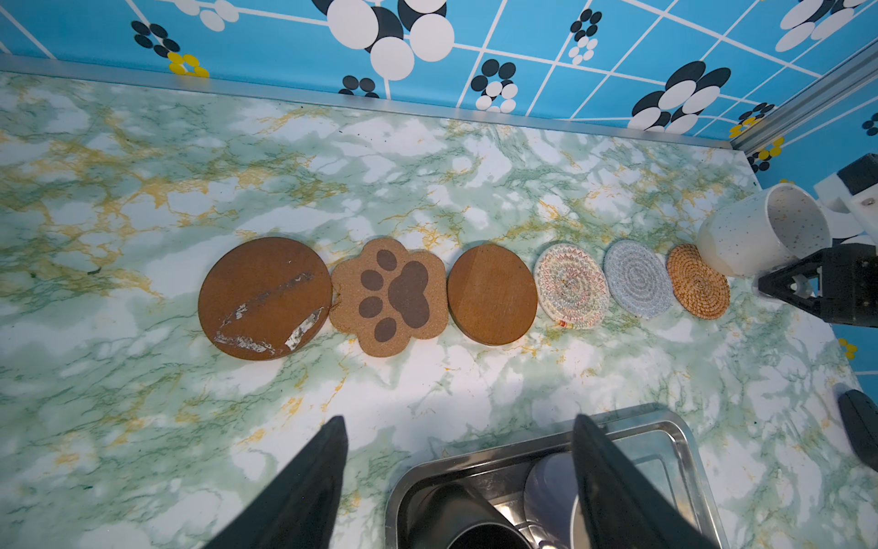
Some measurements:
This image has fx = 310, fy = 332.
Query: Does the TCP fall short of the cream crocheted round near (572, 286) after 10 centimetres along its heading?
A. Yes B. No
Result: A
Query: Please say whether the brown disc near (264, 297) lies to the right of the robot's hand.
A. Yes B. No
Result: B
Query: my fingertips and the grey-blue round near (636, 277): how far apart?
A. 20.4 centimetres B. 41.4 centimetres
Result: B
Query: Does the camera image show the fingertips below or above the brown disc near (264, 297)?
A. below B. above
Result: A
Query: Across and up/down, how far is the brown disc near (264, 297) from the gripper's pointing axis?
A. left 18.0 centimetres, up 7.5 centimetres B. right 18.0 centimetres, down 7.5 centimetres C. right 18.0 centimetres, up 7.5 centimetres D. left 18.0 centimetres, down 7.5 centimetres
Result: D
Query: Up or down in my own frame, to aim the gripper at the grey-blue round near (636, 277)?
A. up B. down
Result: B
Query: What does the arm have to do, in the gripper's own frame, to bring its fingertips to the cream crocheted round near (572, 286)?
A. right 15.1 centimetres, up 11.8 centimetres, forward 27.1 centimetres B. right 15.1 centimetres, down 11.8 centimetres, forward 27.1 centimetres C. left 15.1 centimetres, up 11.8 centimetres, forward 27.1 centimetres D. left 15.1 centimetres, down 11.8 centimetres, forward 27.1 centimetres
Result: B
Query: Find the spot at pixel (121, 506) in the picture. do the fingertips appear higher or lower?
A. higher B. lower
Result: A
